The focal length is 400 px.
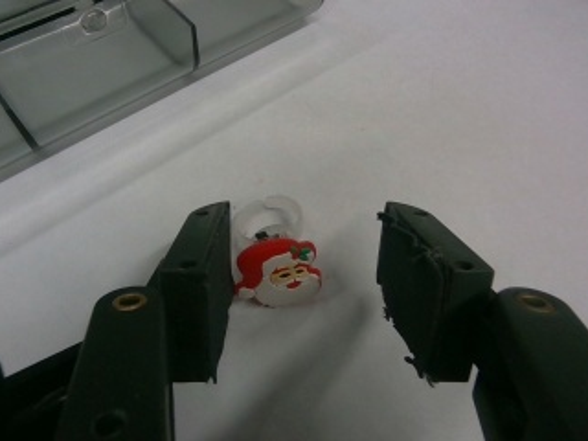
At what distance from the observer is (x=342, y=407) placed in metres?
0.104

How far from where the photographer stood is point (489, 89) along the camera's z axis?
163mm

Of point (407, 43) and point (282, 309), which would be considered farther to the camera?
point (407, 43)

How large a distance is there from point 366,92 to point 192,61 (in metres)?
0.067

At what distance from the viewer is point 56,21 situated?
150 millimetres

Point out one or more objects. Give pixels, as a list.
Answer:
- clear compartment box (19, 83)

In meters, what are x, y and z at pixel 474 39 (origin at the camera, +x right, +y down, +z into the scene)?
(0.078, -0.078, 0.176)

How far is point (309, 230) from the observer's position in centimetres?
12.6

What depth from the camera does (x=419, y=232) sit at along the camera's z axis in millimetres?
83

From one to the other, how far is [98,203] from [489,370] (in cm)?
11.2

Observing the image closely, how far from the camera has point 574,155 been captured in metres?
0.152

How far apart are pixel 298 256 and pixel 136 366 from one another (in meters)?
0.052

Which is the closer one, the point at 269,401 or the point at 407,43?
the point at 269,401

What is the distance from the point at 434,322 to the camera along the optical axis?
2.92 inches

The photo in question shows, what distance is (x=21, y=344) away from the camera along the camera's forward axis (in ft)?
0.329

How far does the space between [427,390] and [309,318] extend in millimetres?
36

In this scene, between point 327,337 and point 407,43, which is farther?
point 407,43

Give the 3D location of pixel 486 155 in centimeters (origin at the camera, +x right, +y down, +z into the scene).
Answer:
(6.9, -2.4, 14.7)
